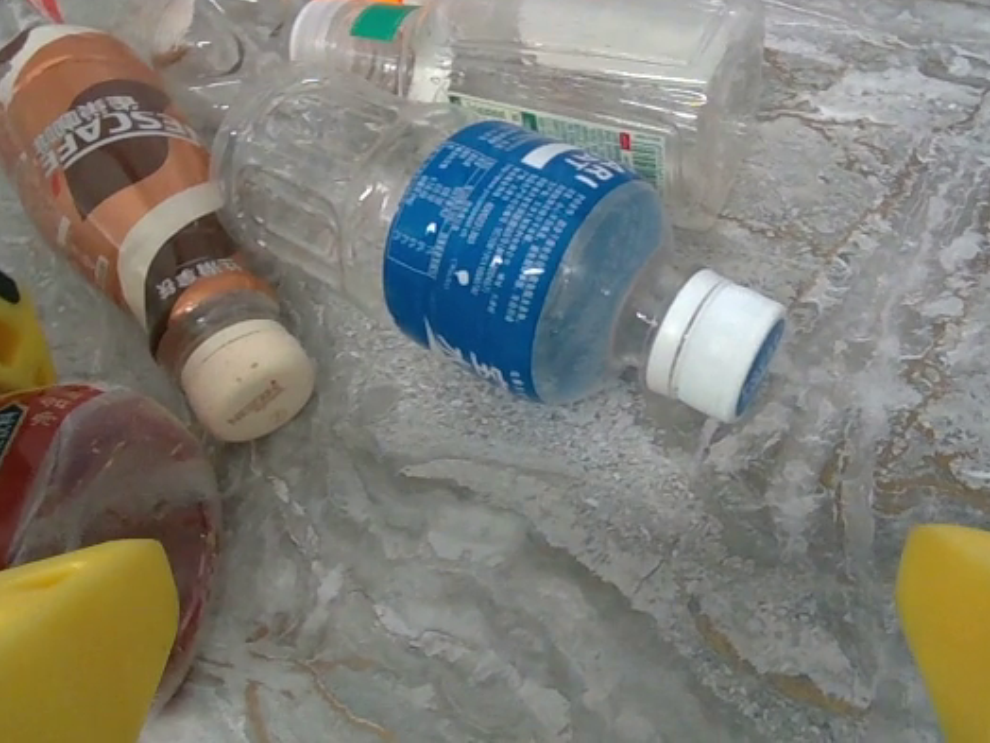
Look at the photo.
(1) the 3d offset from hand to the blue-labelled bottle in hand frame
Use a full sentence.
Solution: To touch the blue-labelled bottle, the robot must shift its gripper 0.004 m to the left, 0.011 m up and 0.081 m forward.
